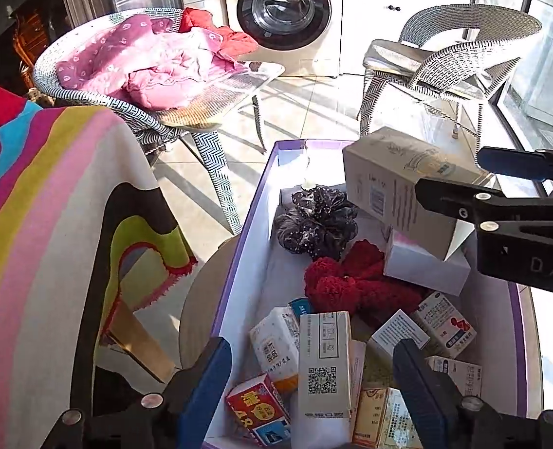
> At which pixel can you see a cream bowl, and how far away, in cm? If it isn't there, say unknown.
unknown
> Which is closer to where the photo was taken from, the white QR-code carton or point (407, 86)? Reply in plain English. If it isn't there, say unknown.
In this photo, of the white QR-code carton and point (407, 86), the one closer to the camera is the white QR-code carton.
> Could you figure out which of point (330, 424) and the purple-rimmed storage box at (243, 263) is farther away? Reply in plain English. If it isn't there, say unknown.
Of point (330, 424) and the purple-rimmed storage box at (243, 263), the one with the larger depth is the purple-rimmed storage box at (243, 263).
